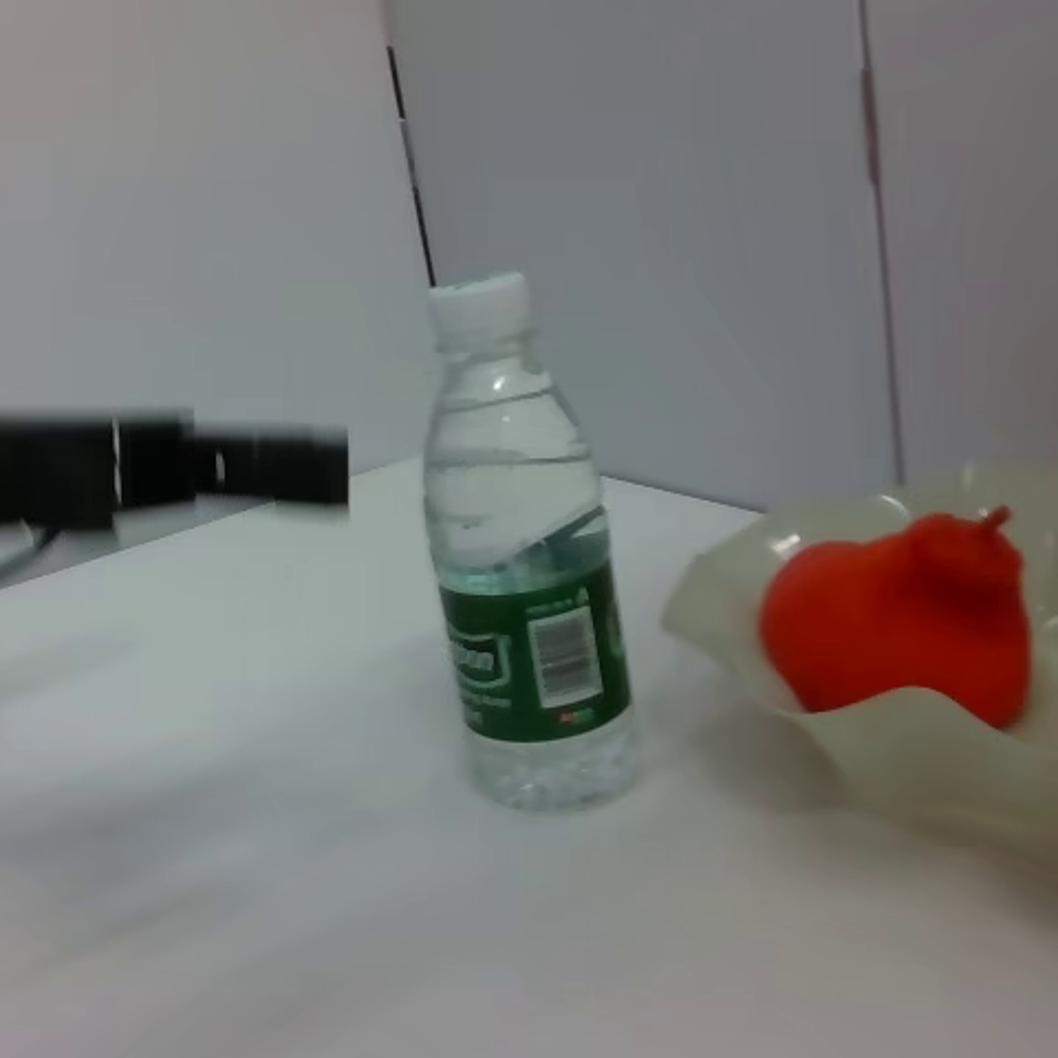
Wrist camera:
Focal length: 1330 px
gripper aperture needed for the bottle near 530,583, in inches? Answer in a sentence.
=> To grasp the bottle near 530,583, the gripper must open about 2 in.
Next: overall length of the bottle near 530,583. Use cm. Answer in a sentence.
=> Tip to tip, the bottle near 530,583 measures about 18 cm.
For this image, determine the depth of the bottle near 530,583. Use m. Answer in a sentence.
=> The bottle near 530,583 sits 0.43 m from the camera.
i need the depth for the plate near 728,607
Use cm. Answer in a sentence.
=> Looking through the camera, the plate near 728,607 is about 48 cm away.
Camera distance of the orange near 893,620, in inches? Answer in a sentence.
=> From where the picture was taken, the orange near 893,620 is about 17 in away.
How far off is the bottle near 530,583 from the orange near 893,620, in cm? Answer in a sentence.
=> Measured in 3D, the distance from the orange near 893,620 to the bottle near 530,583 is 12 cm.
